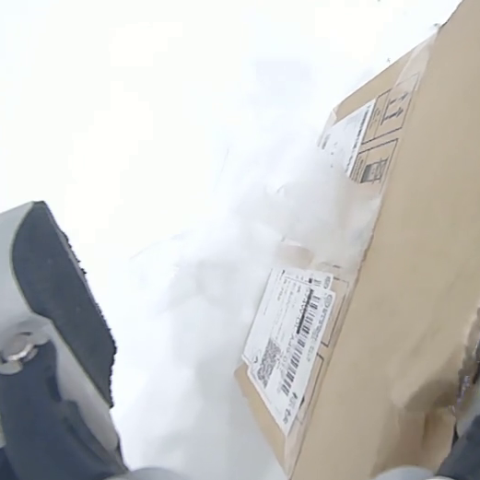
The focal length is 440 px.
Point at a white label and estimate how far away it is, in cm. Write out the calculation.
Location: (294, 313)
Opposite edges: (264, 402), (307, 271)
Size in pixels = sqrt((307 - 264)^2 + (402 - 271)^2) = 138 px
Physical size ≈ 8.1 cm
Distance = focal length * physical size / size in pixels = 440 * 8.1 / 138 = 25.8 cm
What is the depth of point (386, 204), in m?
0.19
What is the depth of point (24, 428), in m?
0.07
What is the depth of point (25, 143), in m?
0.31
